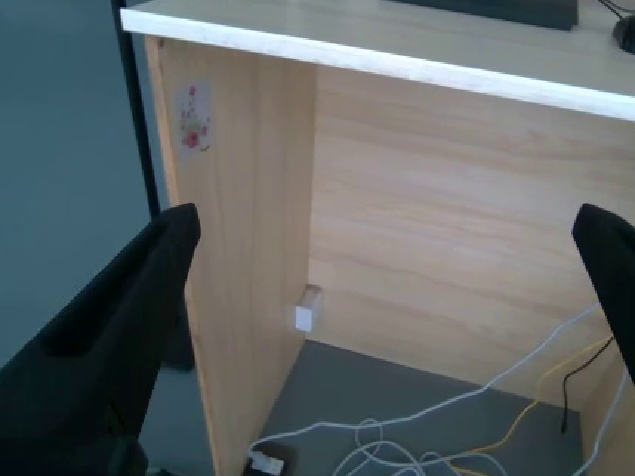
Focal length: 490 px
Query: whats closer to the camera the spot at <429, 318> or the spot at <159, 31>
Use a full sentence.
Result: Of the spot at <429, 318> and the spot at <159, 31>, the one in front from the camera's view is the spot at <159, 31>.
Query: Depth reading at the spot at <302, 154>, in cm? Use a full sentence.
Result: As far as I can tell, the spot at <302, 154> is 90.6 cm from the camera.
Query: What is the depth value of the spot at <281, 388>, in cm? Use a full sentence.
Result: The spot at <281, 388> sits 116.4 cm from the camera.
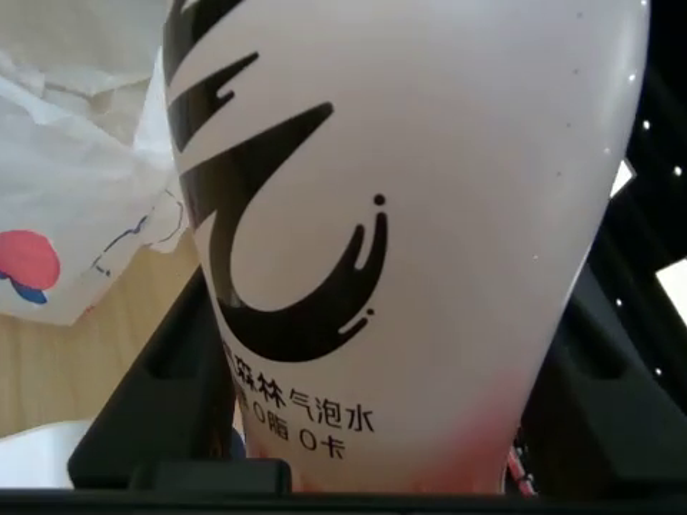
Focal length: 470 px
Query: whats closer to the camera the spot at <148, 369> or the spot at <123, 176>
Use a full sentence.
Result: Of the spot at <148, 369> and the spot at <123, 176>, the one in front from the camera's view is the spot at <148, 369>.
Query: Depth reading at the spot at <42, 138>, in cm? Use a full sentence.
Result: As far as I can tell, the spot at <42, 138> is 16.8 cm from the camera.
Query: What is the depth value of the spot at <27, 27>, in cm? Use a full sentence.
Result: The spot at <27, 27> sits 30.3 cm from the camera.
